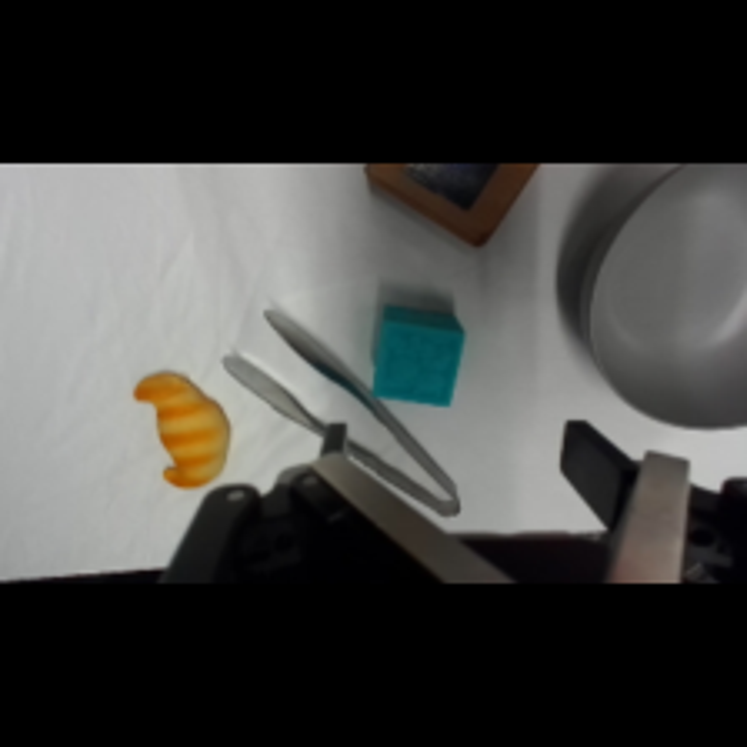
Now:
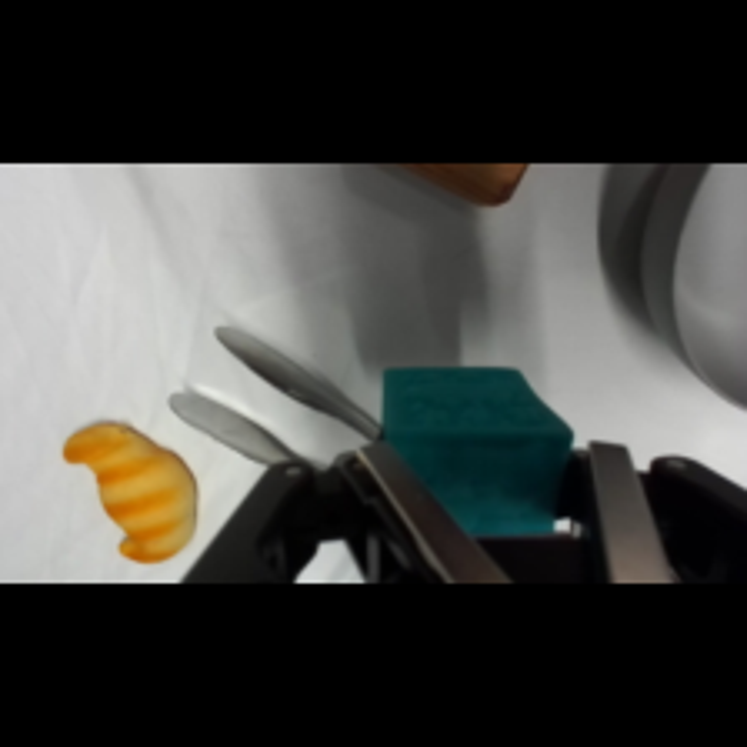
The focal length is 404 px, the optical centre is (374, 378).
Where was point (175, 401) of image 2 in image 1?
[225, 361]
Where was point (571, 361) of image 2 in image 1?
[531, 366]
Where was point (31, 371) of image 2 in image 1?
[120, 327]
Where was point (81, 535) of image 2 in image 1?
[135, 460]
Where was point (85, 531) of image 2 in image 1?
[138, 458]
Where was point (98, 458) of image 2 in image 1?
[160, 398]
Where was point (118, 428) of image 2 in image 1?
[178, 378]
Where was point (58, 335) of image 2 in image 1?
[144, 301]
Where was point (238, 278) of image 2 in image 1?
[285, 274]
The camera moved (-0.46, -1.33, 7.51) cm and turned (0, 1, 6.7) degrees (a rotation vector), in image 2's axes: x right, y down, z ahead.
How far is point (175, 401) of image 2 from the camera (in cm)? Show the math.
In image 1: (225, 361)
Lens distortion: small
Without the rotation = (225, 361) rotated by (0, -1, -6.7) degrees = (216, 379)
Disparity in x = 216 - 175 = 41 px
Pixels from centre = 216 - 374 = -158 px
Depth = (focal length * move right - pixels from centre * move ahead) / disparity = (404 * (-0.46) - (-158) * 7.51) / 41 = (-185.84 - (-1186.58)) / 41 = 1000.74 / 41 = 24.4 cm
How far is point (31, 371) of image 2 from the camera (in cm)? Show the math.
In image 1: (120, 327)
Lens distortion: small
Without the rotation = (120, 327) rotated by (0, -1, -6.7) degrees = (106, 357)
Disparity in x = 106 - 31 = 75 px
Pixels from centre = 106 - 374 = -268 px
Depth = (focal length * move right - pixels from centre * move ahead) / disparity = (404 * (-0.46) - (-268) * 7.51) / 75 = (-185.84 - (-2012.68)) / 75 = 1826.84 / 75 = 24.4 cm
